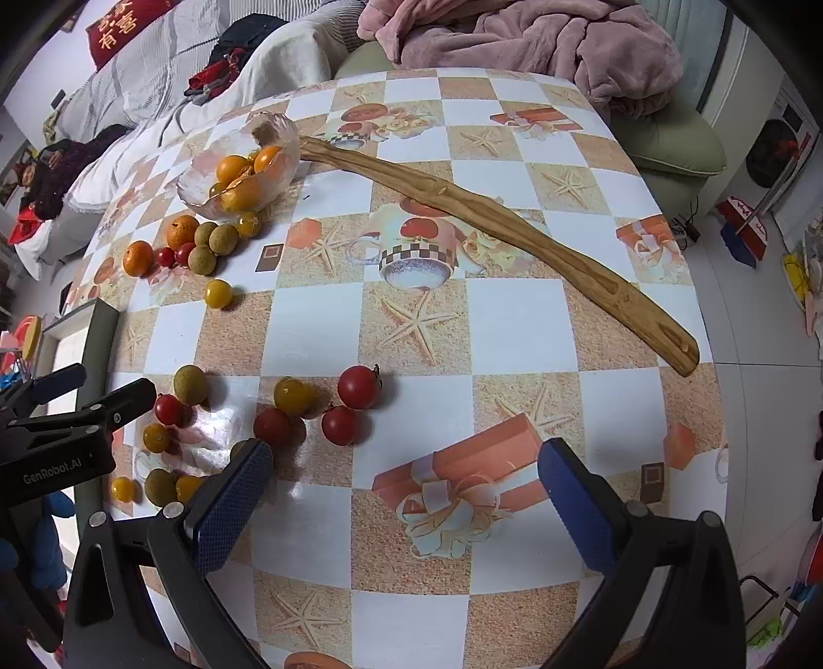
So if the long wooden stick at [610, 291] were to go to where the red tomato at [358, 386] is, what's that move in the camera's left/right, up/down and forward/back? Roughly is fine.
6 inches left, 2 inches down, 0 inches back.

Suppose the fingers open to 2 inches. Is the red tomato at [358, 386] narrow enough to slip between them? Yes or no?
Yes.

